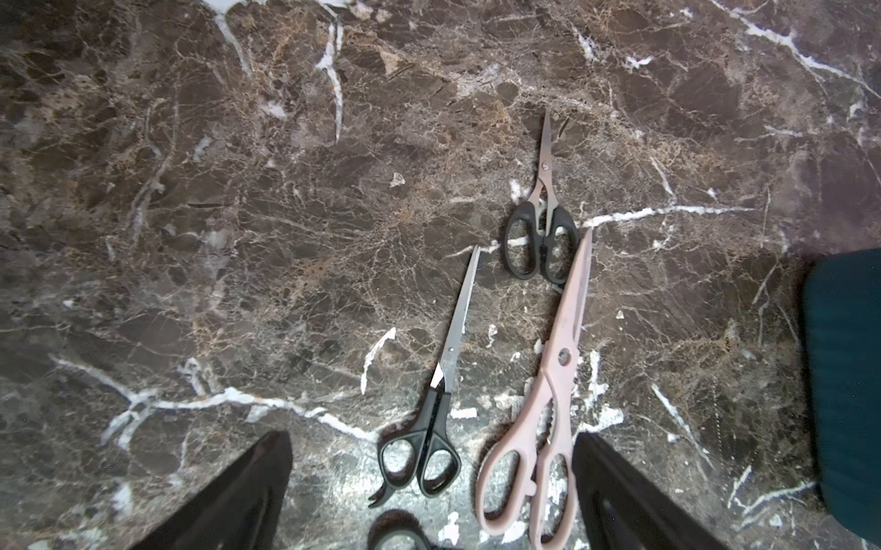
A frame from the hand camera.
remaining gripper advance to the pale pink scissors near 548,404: 8.9 cm.
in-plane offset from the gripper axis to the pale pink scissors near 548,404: Right 8.1 cm / down 8.3 cm.
